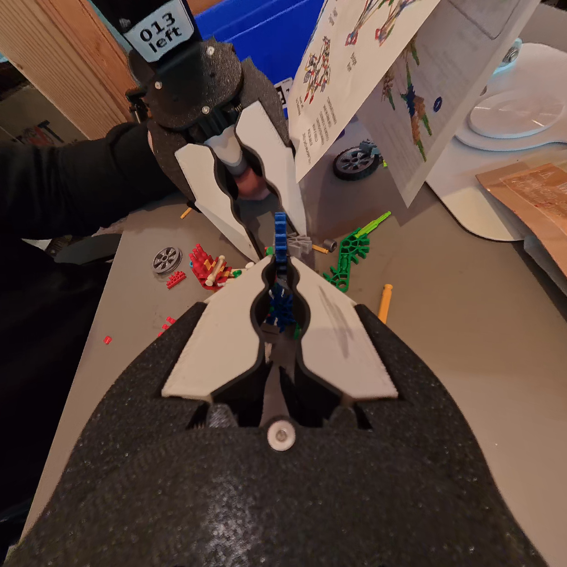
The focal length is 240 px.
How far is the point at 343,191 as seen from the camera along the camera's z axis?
9.42 inches

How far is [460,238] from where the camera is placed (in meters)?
0.177

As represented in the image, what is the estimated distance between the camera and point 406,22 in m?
0.091

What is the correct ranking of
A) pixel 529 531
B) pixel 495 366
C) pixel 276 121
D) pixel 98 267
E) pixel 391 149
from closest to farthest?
pixel 529 531, pixel 495 366, pixel 276 121, pixel 391 149, pixel 98 267

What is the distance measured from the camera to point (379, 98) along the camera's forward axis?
0.637 feet

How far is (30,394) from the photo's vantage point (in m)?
0.254

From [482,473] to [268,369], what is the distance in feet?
0.453

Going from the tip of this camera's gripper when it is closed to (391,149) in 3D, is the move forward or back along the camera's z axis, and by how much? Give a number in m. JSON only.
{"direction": "forward", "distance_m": 0.033}

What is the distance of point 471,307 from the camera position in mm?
154

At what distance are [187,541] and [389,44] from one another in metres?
0.161

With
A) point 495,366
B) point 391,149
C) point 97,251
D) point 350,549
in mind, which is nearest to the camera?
point 350,549

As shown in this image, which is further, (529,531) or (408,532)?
(529,531)

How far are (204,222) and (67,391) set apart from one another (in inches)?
10.14

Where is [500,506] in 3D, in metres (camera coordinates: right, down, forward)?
(0.042, 0.043, 0.046)

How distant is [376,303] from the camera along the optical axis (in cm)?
17.5

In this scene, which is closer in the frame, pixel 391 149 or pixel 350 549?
pixel 350 549

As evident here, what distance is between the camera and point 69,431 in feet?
0.680

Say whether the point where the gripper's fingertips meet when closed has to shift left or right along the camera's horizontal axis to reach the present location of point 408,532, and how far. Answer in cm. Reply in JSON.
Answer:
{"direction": "right", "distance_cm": 2.0}

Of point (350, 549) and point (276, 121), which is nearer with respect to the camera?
point (350, 549)

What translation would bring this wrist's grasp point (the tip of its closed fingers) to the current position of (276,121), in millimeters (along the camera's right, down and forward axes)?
(-5, -95, 8)

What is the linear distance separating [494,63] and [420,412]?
145 millimetres

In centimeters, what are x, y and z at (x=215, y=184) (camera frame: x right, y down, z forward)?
(-4.7, -6.8, 16.5)

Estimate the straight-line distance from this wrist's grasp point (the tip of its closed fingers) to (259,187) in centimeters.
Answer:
10.8

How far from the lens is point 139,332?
0.237 metres

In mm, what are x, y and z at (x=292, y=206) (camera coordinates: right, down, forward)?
(6, -52, 159)

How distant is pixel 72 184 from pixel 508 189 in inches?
18.27
